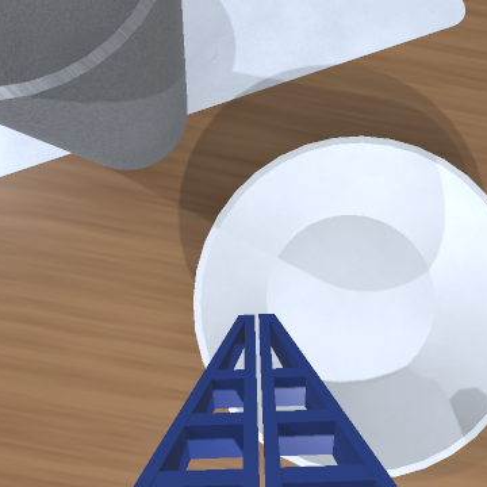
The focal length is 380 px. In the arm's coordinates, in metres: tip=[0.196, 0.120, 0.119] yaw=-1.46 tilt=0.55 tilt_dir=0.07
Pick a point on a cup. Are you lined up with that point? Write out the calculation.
Cup: at (29, 42)
Where the gripper would land: (250, 299)
Error right in the picture ≈ -0.085 m
Error up in the picture ≈ 0.105 m
Picture right, in the arm's axes = (cos(yaw), sin(yaw)) = (cos(-1.46), sin(-1.46)) = (0.111, -0.994)
Picture up, in the arm's axes = (-sin(yaw), cos(yaw)) = (0.994, 0.111)
Move = error right × picture right + error up × picture up = -0.085 × (0.111, -0.994) + 0.105 × (0.994, 0.111) = (0.095, 0.096) m
Target = tip + move = (0.196, 0.120) + (0.095, 0.096) = (0.291, 0.216) m
Length of the move = √(0.095² + 0.096²) = 0.135 m
Lined up (within 0.02 m)? 0.135 ≥ 0.02, so no
